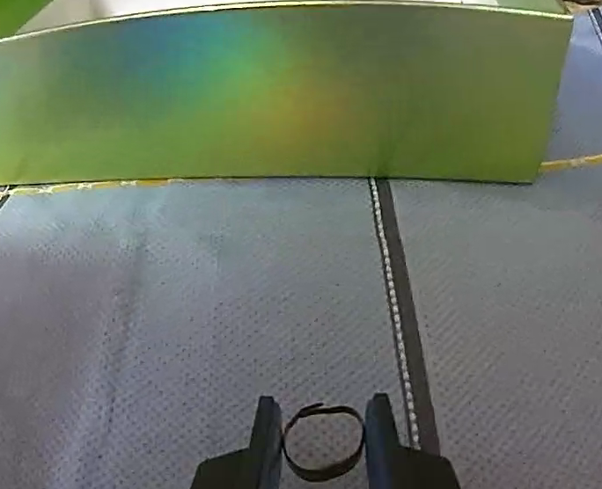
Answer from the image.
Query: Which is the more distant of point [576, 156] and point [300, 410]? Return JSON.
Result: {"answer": "point [576, 156]"}
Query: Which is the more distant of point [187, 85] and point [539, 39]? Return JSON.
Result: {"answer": "point [187, 85]"}
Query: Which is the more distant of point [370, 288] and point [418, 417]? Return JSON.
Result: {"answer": "point [370, 288]"}
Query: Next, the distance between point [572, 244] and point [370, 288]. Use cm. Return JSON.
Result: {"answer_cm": 7.4}
